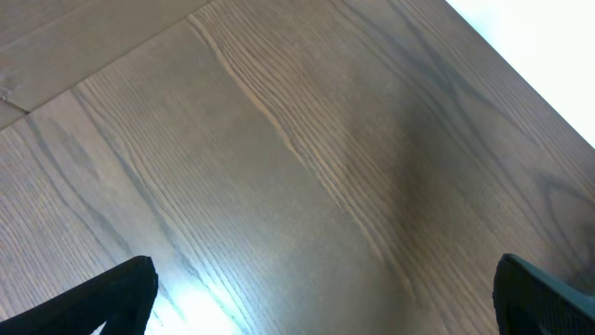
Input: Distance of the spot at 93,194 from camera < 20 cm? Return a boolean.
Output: false
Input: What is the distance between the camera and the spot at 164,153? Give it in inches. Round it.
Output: The depth is 16 in.
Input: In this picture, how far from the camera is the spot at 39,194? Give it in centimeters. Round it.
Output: The spot at 39,194 sits about 39 cm away.
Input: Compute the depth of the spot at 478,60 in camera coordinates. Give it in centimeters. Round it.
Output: Somewhere near 47 cm.
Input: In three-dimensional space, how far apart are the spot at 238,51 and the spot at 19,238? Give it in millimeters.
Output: Roughly 377 mm in a straight line.
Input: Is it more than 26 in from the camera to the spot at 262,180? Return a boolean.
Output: false
